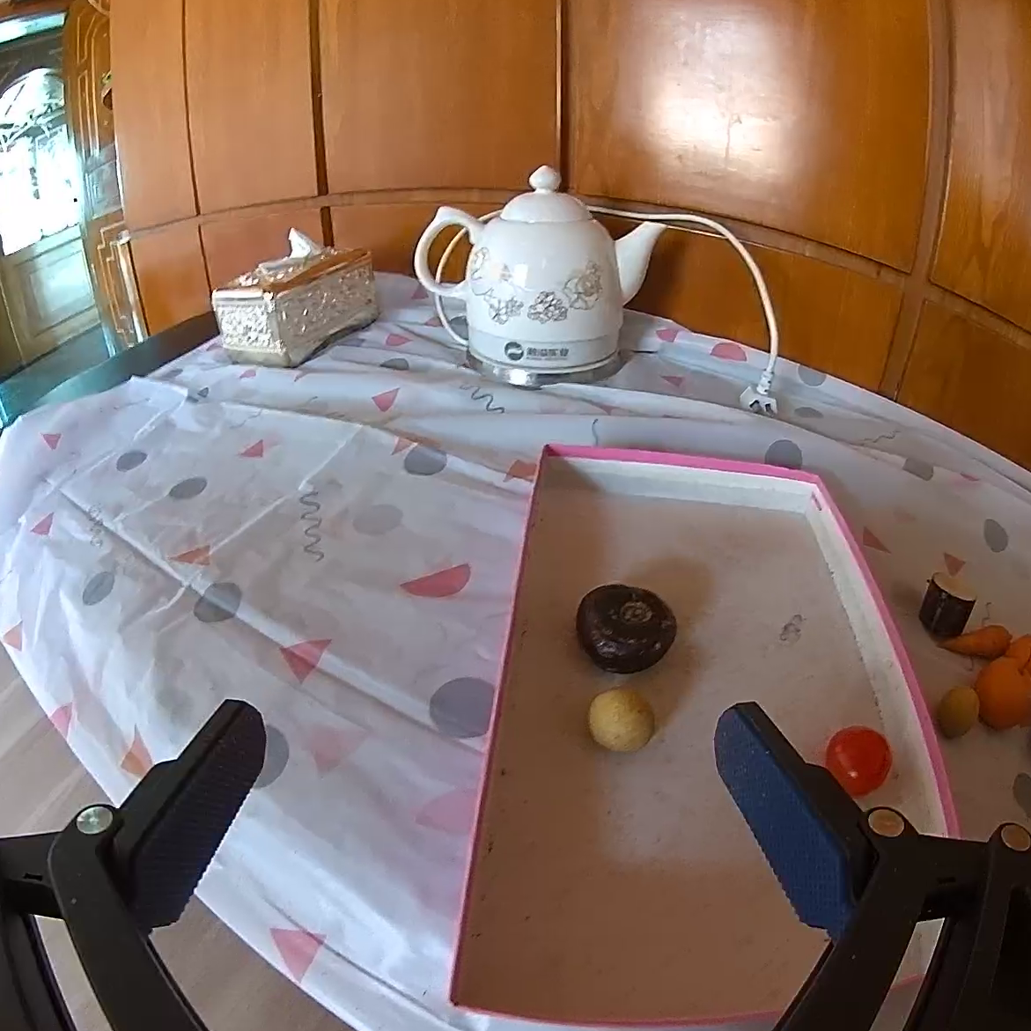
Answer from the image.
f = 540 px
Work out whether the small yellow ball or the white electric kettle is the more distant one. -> The white electric kettle.
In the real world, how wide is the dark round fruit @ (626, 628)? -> 45mm.
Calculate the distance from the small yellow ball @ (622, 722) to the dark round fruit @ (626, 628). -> 47mm.
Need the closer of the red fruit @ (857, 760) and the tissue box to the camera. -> The red fruit.
